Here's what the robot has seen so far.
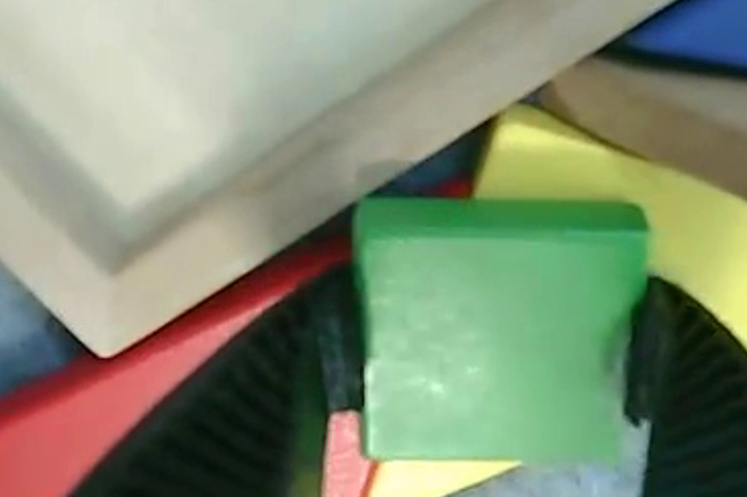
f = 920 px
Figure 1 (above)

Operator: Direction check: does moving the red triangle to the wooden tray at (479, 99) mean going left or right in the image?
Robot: right
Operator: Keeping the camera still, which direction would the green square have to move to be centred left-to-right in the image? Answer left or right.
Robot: left
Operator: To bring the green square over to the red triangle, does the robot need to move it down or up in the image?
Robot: down
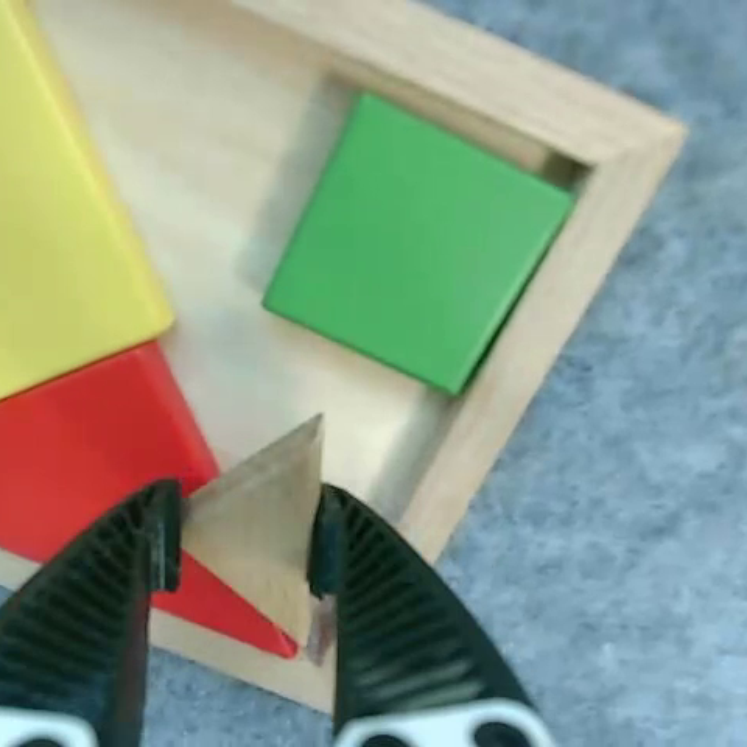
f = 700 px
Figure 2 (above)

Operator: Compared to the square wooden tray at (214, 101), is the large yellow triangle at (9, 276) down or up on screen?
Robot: down
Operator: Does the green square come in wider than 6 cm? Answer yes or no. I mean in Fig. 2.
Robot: no
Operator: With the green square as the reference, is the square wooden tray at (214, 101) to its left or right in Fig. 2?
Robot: left
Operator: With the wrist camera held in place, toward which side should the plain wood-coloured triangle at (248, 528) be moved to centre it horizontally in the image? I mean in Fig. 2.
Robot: right
